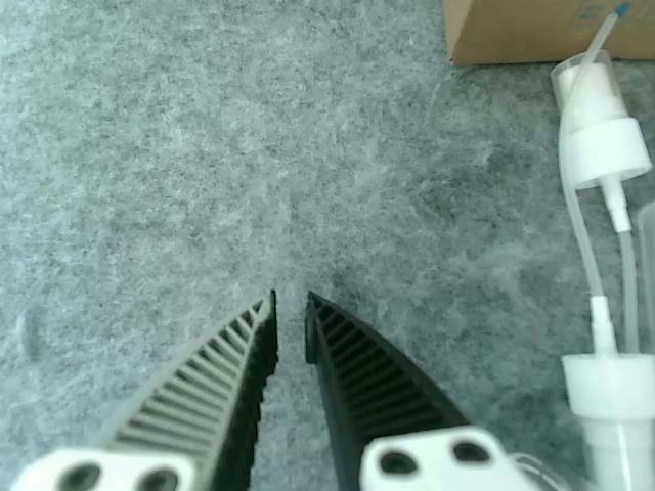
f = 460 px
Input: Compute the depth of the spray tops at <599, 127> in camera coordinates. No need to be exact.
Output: 6 inches
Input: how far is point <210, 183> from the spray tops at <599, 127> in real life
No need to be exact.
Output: 6 inches
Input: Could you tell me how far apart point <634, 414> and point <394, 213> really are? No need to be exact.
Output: 4 inches
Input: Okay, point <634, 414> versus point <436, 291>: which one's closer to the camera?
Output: point <634, 414>
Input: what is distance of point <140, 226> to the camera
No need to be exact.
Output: 7 inches
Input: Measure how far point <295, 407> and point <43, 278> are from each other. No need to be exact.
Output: 4 inches
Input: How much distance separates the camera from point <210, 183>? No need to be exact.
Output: 7 inches
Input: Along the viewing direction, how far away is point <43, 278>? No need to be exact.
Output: 7 inches
